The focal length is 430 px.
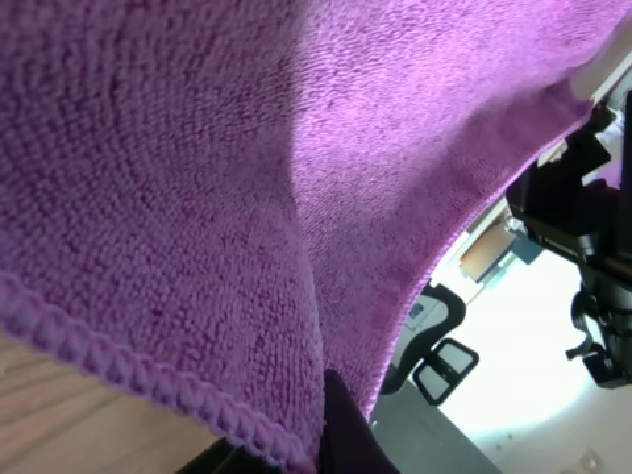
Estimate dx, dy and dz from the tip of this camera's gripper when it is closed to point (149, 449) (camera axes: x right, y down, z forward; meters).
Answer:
(-0.082, 0.074, 0.118)

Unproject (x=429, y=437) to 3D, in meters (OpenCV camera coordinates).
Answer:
(0.723, 1.277, 2.721)

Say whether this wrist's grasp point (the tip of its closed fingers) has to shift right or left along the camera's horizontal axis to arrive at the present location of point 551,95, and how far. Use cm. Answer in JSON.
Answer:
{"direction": "right", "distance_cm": 13.8}

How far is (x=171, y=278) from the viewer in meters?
0.078

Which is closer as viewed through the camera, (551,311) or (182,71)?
(182,71)

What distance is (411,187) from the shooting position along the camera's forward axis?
18.5 cm

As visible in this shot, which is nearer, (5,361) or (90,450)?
(5,361)

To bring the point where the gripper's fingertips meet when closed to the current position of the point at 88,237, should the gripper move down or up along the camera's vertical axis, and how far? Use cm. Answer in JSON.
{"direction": "up", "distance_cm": 3.4}

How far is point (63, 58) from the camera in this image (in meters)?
0.057

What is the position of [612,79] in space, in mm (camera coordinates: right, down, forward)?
(659, -350, 955)

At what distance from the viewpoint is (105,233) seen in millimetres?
69

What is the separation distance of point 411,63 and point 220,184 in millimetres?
71

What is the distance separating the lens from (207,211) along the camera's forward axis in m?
0.089

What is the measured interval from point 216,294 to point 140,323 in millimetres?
17

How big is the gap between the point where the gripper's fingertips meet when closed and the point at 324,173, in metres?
0.066

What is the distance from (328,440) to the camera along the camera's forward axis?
0.063 m

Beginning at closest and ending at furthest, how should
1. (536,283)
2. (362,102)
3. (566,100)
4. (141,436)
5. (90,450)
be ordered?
(362,102), (90,450), (141,436), (566,100), (536,283)

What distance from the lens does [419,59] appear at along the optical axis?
12.6 cm

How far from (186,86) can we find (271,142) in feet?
0.102

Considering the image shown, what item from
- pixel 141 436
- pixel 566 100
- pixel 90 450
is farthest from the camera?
pixel 566 100

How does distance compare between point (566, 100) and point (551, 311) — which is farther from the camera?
point (551, 311)

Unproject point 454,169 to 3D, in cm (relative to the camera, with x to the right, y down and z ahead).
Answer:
(6.7, -3.3, 20.8)

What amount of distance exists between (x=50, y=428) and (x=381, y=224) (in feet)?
0.424

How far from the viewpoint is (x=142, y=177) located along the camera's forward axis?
75 millimetres

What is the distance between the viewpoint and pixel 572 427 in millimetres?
2843

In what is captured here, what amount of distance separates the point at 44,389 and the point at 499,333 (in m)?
3.051

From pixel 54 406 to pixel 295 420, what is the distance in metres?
0.079
